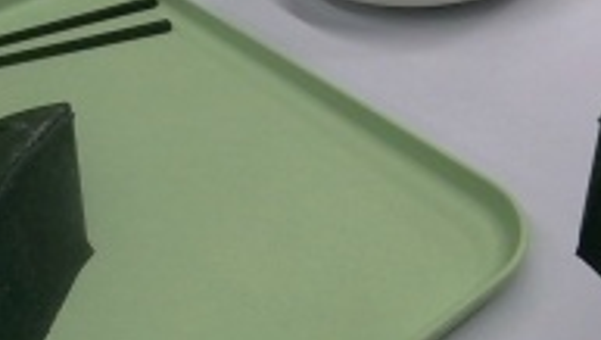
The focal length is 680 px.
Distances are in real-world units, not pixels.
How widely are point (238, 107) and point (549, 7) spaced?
18.8cm

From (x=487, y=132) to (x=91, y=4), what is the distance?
0.893 feet

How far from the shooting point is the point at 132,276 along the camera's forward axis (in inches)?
9.94

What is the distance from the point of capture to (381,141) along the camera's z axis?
0.293 m

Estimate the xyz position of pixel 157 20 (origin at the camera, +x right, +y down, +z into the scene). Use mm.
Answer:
(-88, -92, 413)

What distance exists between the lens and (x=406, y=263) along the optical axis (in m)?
0.243

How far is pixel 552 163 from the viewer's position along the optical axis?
27.9 cm

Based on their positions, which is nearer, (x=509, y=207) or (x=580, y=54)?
(x=509, y=207)

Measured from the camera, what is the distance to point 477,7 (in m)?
0.389

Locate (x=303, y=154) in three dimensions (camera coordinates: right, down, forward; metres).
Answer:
(0.001, -0.007, 0.297)

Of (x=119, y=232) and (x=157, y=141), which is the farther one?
(x=157, y=141)

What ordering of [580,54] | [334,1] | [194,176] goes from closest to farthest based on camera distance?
[194,176], [580,54], [334,1]

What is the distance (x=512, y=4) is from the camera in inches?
15.23

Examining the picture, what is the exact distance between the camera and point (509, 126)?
302 mm

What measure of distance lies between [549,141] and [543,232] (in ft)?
0.182

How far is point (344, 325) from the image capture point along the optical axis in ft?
0.740

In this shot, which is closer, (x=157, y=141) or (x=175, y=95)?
(x=157, y=141)

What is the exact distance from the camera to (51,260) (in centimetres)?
9.3

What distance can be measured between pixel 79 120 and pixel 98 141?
0.026 m

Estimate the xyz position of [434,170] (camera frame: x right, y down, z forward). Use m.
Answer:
(0.054, 0.000, 0.274)

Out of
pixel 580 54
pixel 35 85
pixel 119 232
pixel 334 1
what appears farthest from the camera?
pixel 334 1

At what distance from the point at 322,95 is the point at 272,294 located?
11.5 centimetres

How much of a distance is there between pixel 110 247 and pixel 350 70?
6.11 inches
